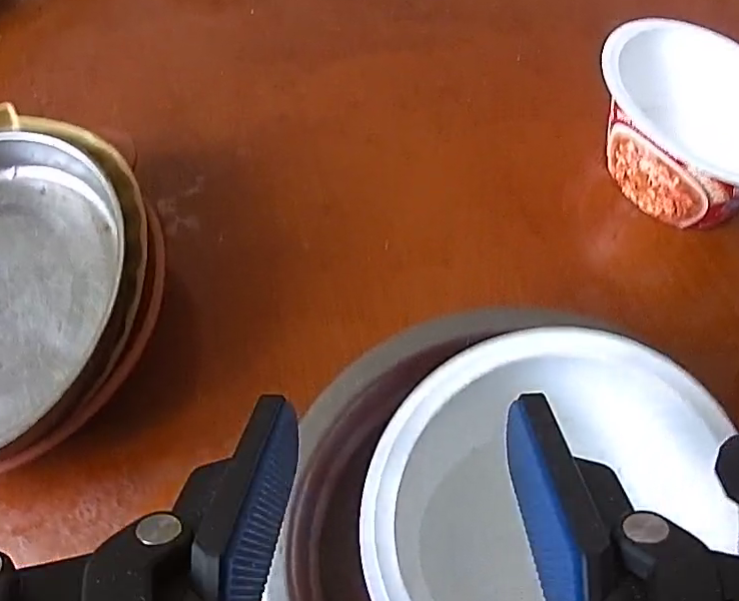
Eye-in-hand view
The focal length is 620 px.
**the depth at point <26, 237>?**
21.5 cm.

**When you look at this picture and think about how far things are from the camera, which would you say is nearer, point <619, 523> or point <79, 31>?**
Point <619, 523>.

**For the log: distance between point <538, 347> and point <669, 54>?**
18.8 cm.

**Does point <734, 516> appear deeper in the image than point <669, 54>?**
No.

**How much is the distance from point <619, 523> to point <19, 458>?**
17.2 cm.

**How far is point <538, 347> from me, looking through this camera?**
16.3 cm.

